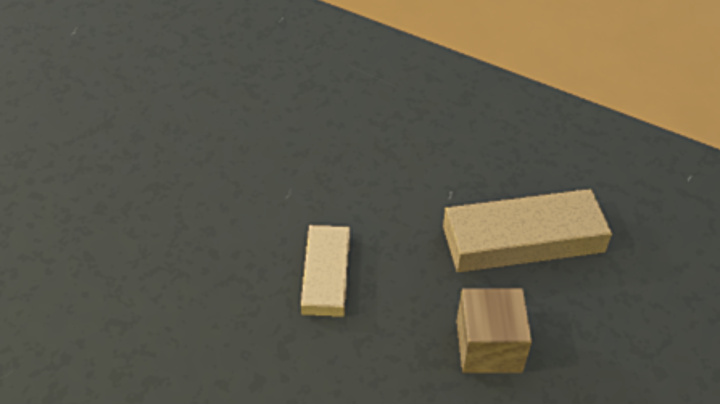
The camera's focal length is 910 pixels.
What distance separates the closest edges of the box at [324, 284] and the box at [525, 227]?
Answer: roughly 53 millimeters
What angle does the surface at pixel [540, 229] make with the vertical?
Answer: roughly 90°
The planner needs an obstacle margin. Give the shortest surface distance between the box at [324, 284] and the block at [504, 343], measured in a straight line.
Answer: roughly 58 millimeters
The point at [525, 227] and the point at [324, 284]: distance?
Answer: roughly 111 millimeters
